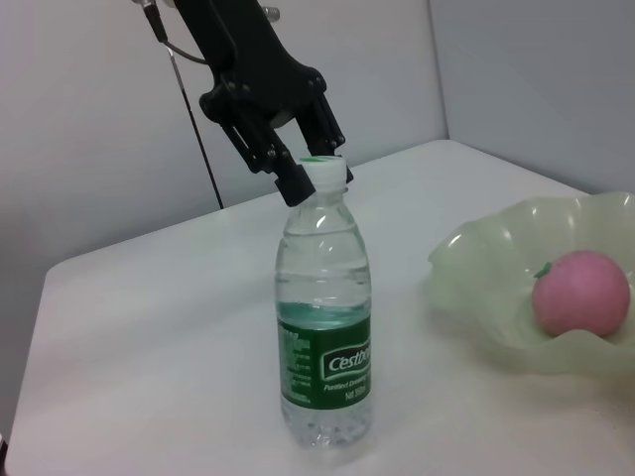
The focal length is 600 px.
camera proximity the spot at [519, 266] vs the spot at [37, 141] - the spot at [519, 266]
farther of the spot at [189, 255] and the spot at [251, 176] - the spot at [251, 176]
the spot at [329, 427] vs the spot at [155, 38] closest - the spot at [329, 427]
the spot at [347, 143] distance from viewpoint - 0.91 m
